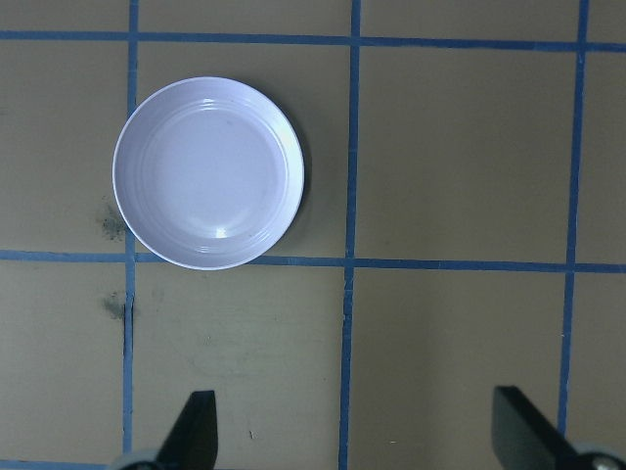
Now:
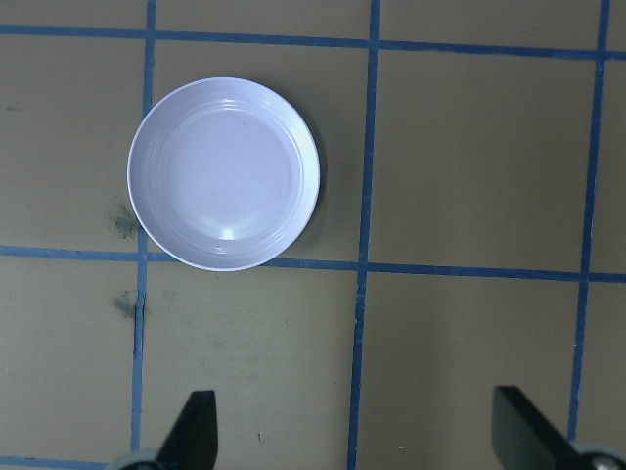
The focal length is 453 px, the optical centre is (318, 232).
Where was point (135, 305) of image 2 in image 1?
[124, 306]
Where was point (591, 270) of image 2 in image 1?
[576, 261]
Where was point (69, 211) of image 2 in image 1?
[56, 213]
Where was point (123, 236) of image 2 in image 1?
[111, 237]
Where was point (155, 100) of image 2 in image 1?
[138, 101]
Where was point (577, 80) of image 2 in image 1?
[558, 72]
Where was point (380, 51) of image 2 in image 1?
[361, 47]
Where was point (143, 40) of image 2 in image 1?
[126, 42]
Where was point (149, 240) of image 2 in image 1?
[136, 241]
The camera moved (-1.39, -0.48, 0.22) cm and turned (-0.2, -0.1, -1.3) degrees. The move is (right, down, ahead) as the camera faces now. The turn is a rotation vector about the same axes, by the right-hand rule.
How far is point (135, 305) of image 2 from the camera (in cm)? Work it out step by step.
Same point in image 1: (124, 306)
Lens distortion: small
Without the rotation = (124, 306) rotated by (0.2, 0.1, 1.3) degrees = (123, 300)
Parallax in x = 123 - 135 = -12 px
Pixels from centre = 123 - 318 = -195 px
Depth = (focal length · move right - pixels from centre · move ahead) / parallax = (453 · (-1.39) - (-195) · 0.22) / (-12) = (-629.67 - (-42.9)) / (-12) = -586.77 / (-12) = 48.9 cm
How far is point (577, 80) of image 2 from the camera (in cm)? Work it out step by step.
Same point in image 1: (558, 72)
Lens distortion: small
Without the rotation = (558, 72) rotated by (0.2, 0.1, 1.3) degrees = (563, 76)
Parallax in x = 563 - 577 = -14 px
Pixels from centre = 563 - 318 = 245 px
Depth = (focal length · move right - pixels from centre · move ahead) / parallax = (453 · (-1.39) - 245 · 0.22) / (-14) = (-629.67 - 53.9) / (-14) = -683.57 / (-14) = 48.8 cm
